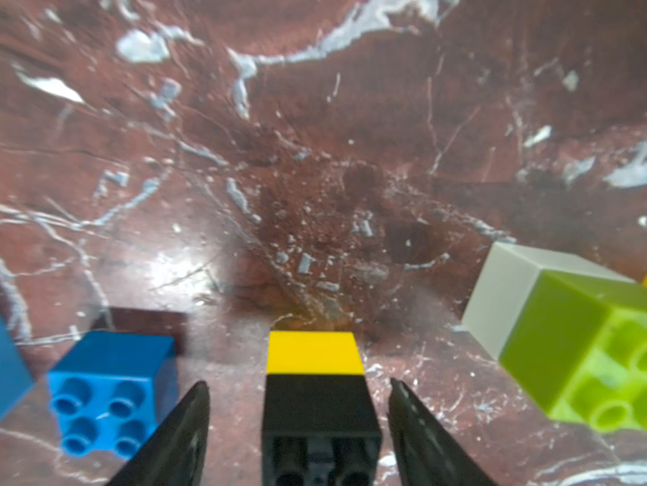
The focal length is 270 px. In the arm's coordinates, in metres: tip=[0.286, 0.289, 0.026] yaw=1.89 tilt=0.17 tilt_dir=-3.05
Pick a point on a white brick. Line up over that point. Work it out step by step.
White brick: pixel (504, 286)
Going straight down, the gripper lands at: (299, 362)
Offset right in the picture ≈ 0.066 m
Offset up in the picture ≈ 0.037 m
Picture right, in the arm's axes = (cos(yaw), sin(yaw)) = (cos(1.89), sin(1.89)) = (-0.314, 0.949)
Picture up, in the arm's axes = (-sin(yaw), cos(yaw)) = (-0.949, -0.314)
Move = offset right × picture right + offset up × picture up = 0.066 × (-0.314, 0.949) + 0.037 × (-0.949, -0.314) = (-0.056, 0.051) m
New position = tip + move = (0.286, 0.289) + (-0.056, 0.051) = (0.230, 0.340) m
Distance to move = √((-0.056)² + 0.051²) = 0.076 m
Lined up before moving (within 0.02 m)? 0.076 ≥ 0.02, so no
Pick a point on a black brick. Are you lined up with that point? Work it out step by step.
Black brick: pixel (319, 404)
Going straight down, the gripper lands at: (299, 362)
Offset right in the picture ≈ 0.005 m
Offset up in the picture ≈ 0.014 m, after correcting for the viewing angle (in raw pixels, the point is below the landing spot)
Picture right, in the arm's axes = (cos(yaw), sin(yaw)) = (cos(1.89), sin(1.89)) = (-0.314, 0.949)
Picture up, in the arm's axes = (-sin(yaw), cos(yaw)) = (-0.949, -0.314)
Move = offset right × picture right + offset up × picture up = 0.005 × (-0.314, 0.949) + 0.014 × (-0.949, -0.314) = (-0.015, 0.000) m
New position = tip + move = (0.286, 0.289) + (-0.015, 0.000) = (0.271, 0.289) m
Distance to move = √((-0.015)² + 0.000²) = 0.015 m
Lined up (within 0.02 m)? 0.015 < 0.02, so yes
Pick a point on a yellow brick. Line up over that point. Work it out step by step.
Yellow brick: pixel (313, 351)
Going straight down, the gripper lands at: (299, 362)
Offset right in the picture ≈ 0.004 m
Offset up in the picture ≈ 0.016 m
Picture right, in the arm's axes = (cos(yaw), sin(yaw)) = (cos(1.89), sin(1.89)) = (-0.314, 0.949)
Picture up, in the arm's axes = (-sin(yaw), cos(yaw)) = (-0.949, -0.314)
Move = offset right × picture right + offset up × picture up = 0.004 × (-0.314, 0.949) + 0.016 × (-0.949, -0.314) = (-0.016, -0.001) m
New position = tip + move = (0.286, 0.289) + (-0.016, -0.001) = (0.270, 0.288) m
Distance to move = √((-0.016)² + (-0.001)²) = 0.016 m
Lined up before moving (within 0.02 m)? 0.016 < 0.02, so yes
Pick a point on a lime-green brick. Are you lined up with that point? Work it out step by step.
Lime-green brick: pixel (597, 337)
Going straight down, the gripper lands at: (299, 362)
Offset right in the picture ≈ 0.067 m
Offset up in the picture ≈ 0.038 m
Picture right, in the arm's axes = (cos(yaw), sin(yaw)) = (cos(1.89), sin(1.89)) = (-0.314, 0.949)
Picture up, in the arm's axes = (-sin(yaw), cos(yaw)) = (-0.949, -0.314)
Move = offset right × picture right + offset up × picture up = 0.067 × (-0.314, 0.949) + 0.038 × (-0.949, -0.314) = (-0.057, 0.052) m
New position = tip + move = (0.286, 0.289) + (-0.057, 0.052) = (0.229, 0.341) m
Distance to move = √((-0.057)² + 0.052²) = 0.077 m
Lined up (within 0.02 m)? 0.077 ≥ 0.02, so no
